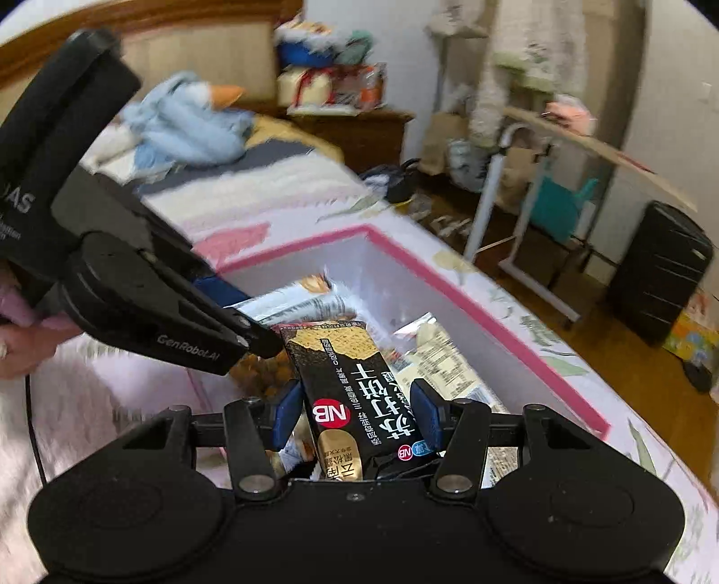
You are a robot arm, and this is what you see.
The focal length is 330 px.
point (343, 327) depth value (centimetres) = 18.6
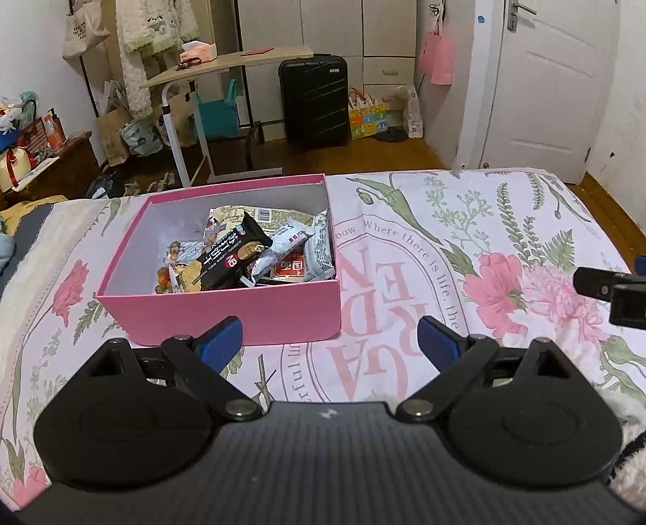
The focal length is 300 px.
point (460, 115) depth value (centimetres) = 125.1
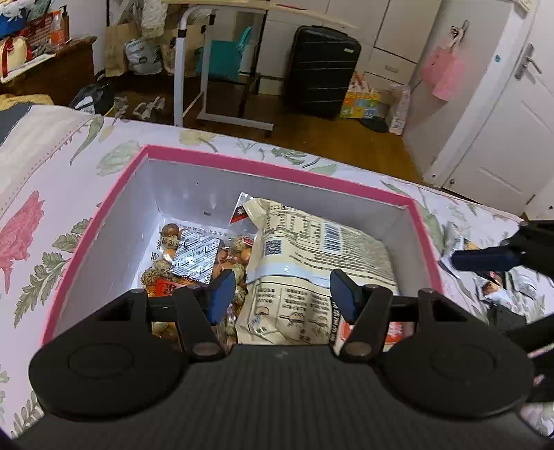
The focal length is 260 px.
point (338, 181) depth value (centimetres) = 24.4
